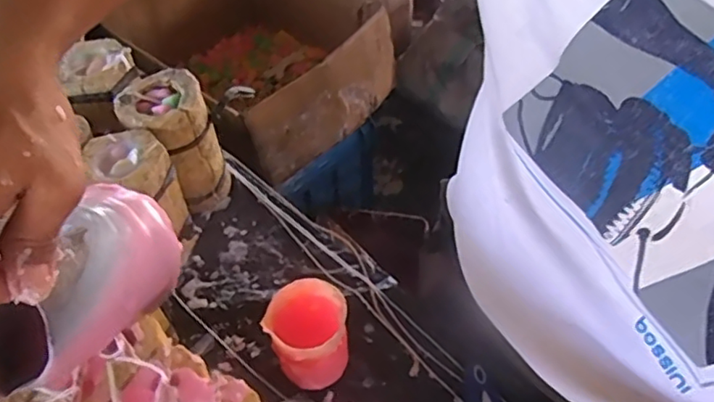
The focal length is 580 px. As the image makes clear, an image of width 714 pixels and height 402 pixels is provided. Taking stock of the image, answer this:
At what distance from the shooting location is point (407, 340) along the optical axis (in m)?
0.63

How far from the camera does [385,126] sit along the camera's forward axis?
1901mm

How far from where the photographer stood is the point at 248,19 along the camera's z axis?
4.282ft

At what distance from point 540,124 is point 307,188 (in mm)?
887

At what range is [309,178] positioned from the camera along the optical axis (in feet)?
3.84

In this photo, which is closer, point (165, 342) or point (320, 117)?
point (165, 342)

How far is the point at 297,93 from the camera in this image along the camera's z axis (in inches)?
36.92

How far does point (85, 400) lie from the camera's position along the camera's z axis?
0.37 meters

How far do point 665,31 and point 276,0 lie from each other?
44.87 inches

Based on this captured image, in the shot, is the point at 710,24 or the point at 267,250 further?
the point at 267,250

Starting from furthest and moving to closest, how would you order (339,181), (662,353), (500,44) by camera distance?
(339,181), (500,44), (662,353)

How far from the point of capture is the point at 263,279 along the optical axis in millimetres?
677

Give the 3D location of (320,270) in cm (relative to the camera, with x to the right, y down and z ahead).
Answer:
(-4.3, 8.1, 68.3)

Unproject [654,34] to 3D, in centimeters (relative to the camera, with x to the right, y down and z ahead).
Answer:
(10.9, -6.2, 21.8)

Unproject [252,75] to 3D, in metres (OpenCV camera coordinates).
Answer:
(-0.223, -0.268, 1.221)

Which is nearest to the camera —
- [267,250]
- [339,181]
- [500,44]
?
[500,44]

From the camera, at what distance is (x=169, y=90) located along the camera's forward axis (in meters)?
0.65

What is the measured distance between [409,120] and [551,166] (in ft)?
5.34

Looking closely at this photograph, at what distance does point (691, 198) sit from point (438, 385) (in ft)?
1.29

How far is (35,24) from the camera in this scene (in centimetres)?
27.0

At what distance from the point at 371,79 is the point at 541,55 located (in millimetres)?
795

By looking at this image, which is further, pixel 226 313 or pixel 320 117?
pixel 320 117

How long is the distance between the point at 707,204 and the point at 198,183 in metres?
0.56
